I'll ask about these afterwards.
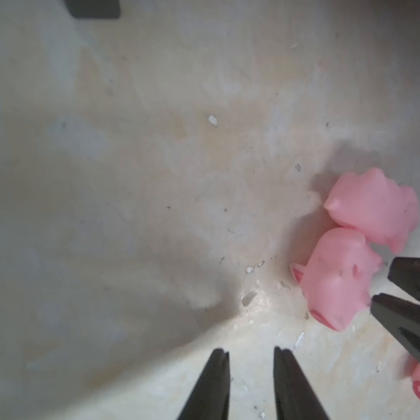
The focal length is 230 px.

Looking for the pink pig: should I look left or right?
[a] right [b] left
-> [a]
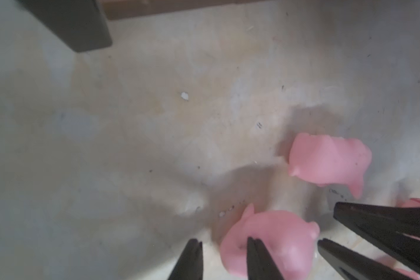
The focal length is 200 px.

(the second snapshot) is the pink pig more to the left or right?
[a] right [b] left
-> [a]
